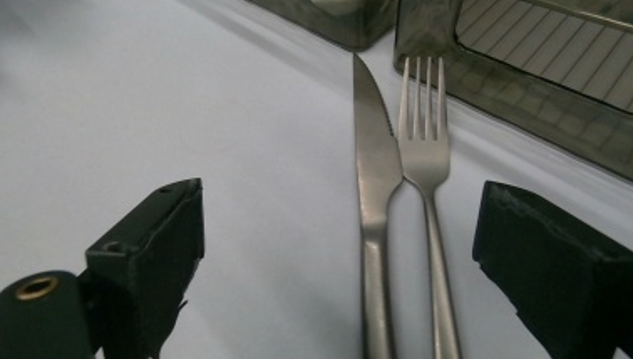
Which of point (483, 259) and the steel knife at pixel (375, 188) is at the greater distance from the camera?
It would be the steel knife at pixel (375, 188).
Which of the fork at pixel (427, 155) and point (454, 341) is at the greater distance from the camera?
It would be the fork at pixel (427, 155).
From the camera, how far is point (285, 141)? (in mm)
187 millimetres, roughly.
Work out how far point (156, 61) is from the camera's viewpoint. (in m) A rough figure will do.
The camera is 0.23 metres from point (156, 61).
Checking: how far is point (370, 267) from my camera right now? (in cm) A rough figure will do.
Its depth is about 14 centimetres.
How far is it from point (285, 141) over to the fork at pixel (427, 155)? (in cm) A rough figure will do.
approx 7 centimetres
